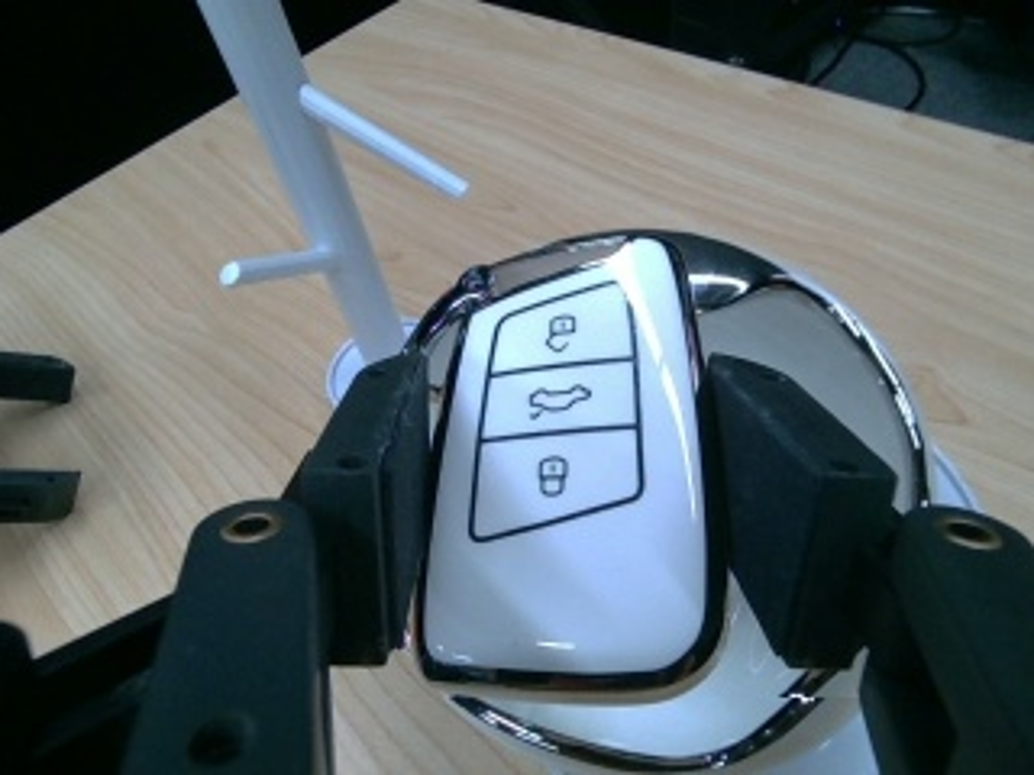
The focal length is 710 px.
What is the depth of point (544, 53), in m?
0.47
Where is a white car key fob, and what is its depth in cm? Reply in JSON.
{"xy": [573, 573], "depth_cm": 9.0}
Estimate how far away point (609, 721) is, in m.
0.14
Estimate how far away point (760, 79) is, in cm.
40.5
